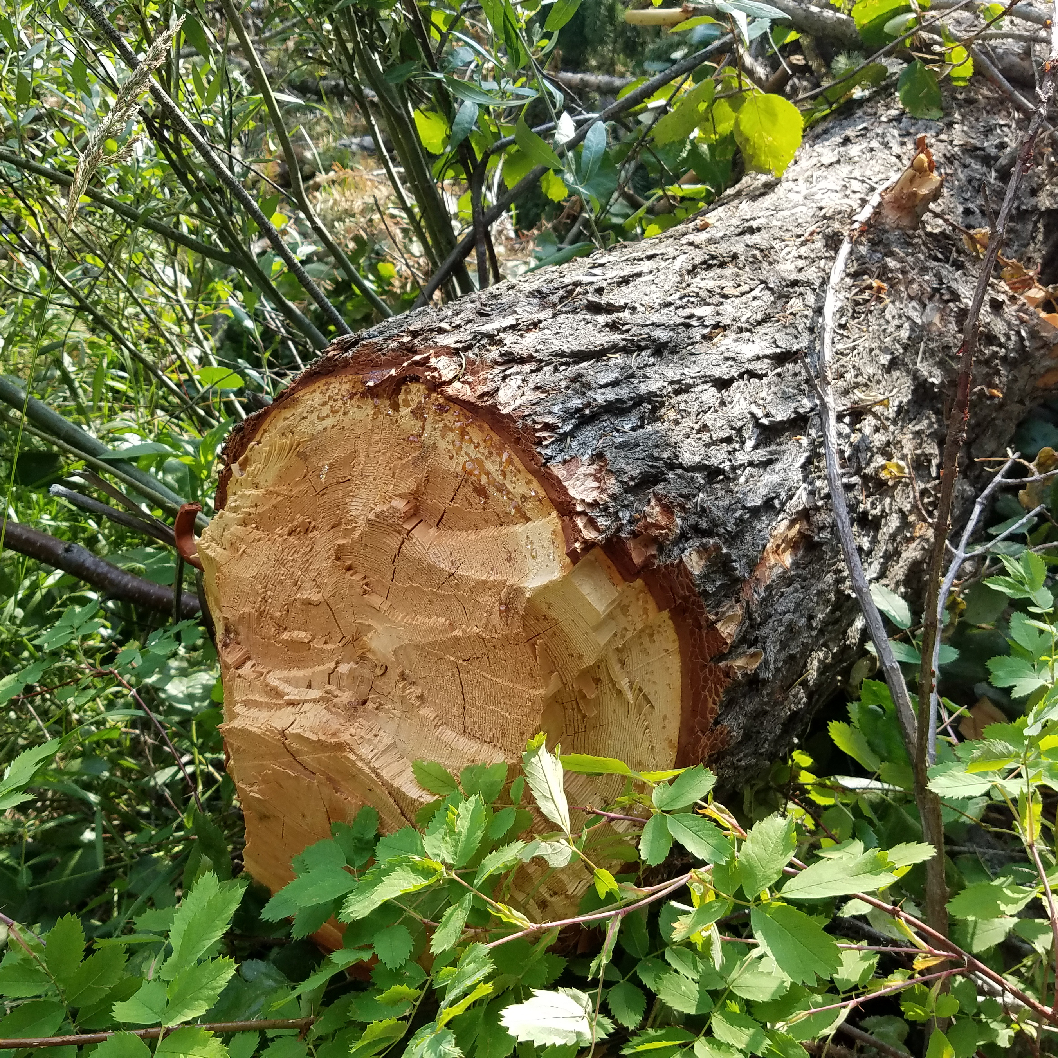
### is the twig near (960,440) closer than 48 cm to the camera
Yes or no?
no

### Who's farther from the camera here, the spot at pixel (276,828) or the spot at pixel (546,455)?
the spot at pixel (276,828)

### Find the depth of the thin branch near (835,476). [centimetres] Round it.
91 cm

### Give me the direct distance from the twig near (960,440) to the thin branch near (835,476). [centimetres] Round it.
14 cm

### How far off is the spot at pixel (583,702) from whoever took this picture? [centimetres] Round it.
88 cm

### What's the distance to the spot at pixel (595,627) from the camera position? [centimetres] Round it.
84 cm

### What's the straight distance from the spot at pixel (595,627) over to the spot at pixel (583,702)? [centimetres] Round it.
7 cm

